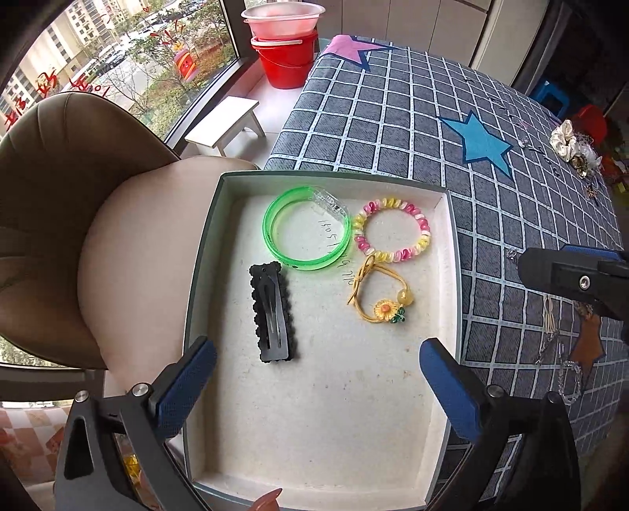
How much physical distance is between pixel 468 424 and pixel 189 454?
0.206 metres

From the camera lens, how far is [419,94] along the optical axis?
27.2 centimetres

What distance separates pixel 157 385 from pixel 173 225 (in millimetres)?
375

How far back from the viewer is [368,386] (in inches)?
6.97

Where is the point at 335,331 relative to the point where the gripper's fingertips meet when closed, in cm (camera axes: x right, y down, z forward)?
(1.5, 1.6, 5.9)

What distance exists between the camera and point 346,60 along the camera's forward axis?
0.987 ft

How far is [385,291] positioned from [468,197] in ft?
0.488

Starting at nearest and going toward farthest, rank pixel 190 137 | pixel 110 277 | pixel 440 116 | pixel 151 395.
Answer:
pixel 151 395 < pixel 440 116 < pixel 110 277 < pixel 190 137

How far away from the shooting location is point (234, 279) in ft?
0.675

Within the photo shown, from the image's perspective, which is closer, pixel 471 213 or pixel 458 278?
pixel 458 278

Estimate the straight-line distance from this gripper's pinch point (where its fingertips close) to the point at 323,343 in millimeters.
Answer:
63

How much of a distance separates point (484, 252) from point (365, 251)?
5.23 inches

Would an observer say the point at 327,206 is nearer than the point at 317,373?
No

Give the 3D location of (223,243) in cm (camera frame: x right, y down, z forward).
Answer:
(-8.7, -2.3, 21.3)

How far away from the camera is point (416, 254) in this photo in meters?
0.199

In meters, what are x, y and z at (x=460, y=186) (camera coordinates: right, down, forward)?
(0.161, -0.091, 0.226)

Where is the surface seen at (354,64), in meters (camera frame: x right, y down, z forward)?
(0.062, -0.342, 0.297)

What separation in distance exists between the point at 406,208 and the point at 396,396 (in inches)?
6.59

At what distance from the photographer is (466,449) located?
6.06 inches

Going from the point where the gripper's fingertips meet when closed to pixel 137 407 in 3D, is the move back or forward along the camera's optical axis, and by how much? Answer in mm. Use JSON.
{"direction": "back", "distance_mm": 77}

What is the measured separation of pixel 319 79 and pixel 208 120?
0.724 m

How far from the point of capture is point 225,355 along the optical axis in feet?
0.618

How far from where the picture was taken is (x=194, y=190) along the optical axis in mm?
385

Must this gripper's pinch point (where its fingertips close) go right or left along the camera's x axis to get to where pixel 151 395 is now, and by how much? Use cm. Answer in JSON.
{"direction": "left", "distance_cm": 5.7}

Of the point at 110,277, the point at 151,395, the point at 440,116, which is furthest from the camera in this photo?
the point at 110,277

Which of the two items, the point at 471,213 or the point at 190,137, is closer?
the point at 471,213

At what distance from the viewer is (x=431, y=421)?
16.5cm
